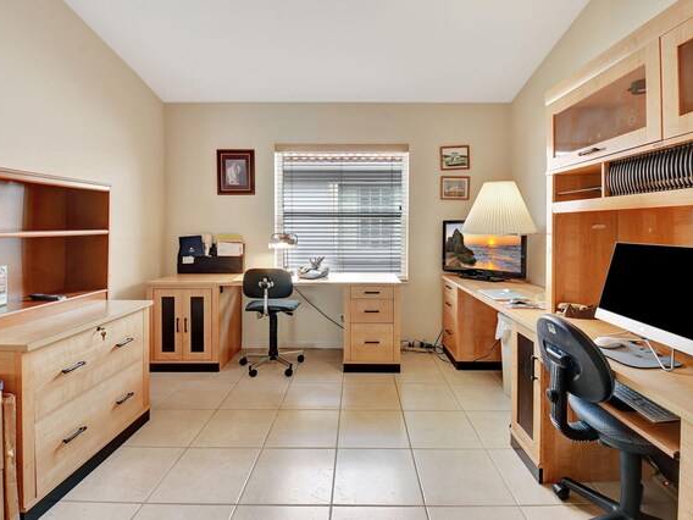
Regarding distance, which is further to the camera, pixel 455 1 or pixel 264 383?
pixel 264 383

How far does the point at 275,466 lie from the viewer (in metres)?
2.02

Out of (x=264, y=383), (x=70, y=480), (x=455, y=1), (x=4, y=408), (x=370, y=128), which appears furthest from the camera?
(x=370, y=128)

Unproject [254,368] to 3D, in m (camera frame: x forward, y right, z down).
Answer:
(3.32, -0.82, 0.96)

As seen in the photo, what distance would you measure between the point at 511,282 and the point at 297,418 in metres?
2.22

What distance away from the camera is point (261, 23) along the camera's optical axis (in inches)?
109

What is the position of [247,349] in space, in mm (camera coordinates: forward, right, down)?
(3993, -1062, 954)

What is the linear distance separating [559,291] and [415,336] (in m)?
2.12

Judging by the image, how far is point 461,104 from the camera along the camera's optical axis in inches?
153

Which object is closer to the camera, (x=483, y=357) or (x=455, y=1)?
(x=455, y=1)

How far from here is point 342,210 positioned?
13.2ft

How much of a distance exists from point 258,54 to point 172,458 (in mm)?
3004

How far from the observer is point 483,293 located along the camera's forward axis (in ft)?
9.31

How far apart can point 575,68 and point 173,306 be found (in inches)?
146

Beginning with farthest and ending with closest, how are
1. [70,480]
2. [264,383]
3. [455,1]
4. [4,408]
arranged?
1. [264,383]
2. [455,1]
3. [70,480]
4. [4,408]

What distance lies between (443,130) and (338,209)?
1.35m

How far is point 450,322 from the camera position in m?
3.69

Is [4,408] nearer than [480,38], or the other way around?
[4,408]

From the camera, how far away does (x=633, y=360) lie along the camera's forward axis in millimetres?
1415

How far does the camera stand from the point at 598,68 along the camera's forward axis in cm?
175

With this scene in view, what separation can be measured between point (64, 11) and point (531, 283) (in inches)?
161

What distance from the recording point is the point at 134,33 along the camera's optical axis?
282 cm

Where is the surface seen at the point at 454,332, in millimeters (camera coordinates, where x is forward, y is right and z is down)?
(3554, 1004, 678)
